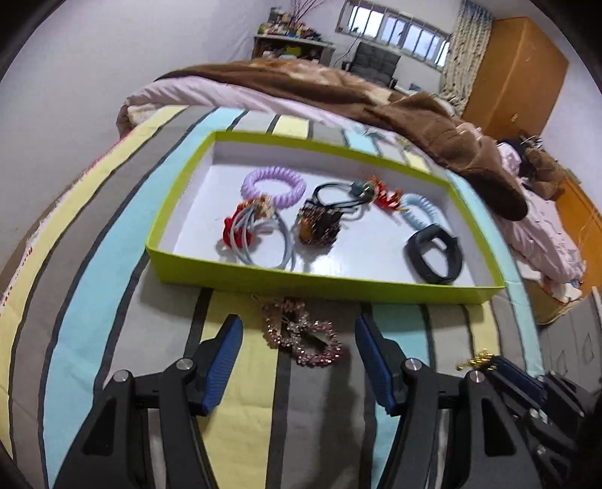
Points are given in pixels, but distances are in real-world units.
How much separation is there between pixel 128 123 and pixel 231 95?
316 millimetres

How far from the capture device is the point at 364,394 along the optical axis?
0.112 m

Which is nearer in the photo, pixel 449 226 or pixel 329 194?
pixel 329 194

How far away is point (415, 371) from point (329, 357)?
0.061 meters

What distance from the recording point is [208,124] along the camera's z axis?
25.4 cm

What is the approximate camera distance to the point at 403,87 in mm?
1756

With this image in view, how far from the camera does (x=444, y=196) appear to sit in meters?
0.240

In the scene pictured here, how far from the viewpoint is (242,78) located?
48.1 centimetres

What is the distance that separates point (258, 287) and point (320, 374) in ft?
0.196

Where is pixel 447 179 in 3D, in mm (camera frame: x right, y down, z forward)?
(256, -136, 319)

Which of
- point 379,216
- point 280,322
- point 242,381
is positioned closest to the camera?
point 242,381

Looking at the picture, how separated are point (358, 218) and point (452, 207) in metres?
0.140

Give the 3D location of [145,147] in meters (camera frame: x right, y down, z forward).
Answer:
(-0.182, -0.134, 0.210)

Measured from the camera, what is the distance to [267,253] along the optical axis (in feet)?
0.507

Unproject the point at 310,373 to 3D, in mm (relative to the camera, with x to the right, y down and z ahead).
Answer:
(7, 62, 116)

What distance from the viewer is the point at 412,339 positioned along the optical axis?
13.9 cm

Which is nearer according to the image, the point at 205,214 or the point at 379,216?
the point at 205,214

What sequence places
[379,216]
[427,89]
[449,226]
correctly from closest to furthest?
1. [379,216]
2. [449,226]
3. [427,89]

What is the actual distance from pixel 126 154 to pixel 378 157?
28.9cm

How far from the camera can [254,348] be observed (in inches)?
4.65

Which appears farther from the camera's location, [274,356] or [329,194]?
[329,194]

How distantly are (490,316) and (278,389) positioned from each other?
0.209 metres

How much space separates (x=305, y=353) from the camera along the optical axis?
12.1 cm
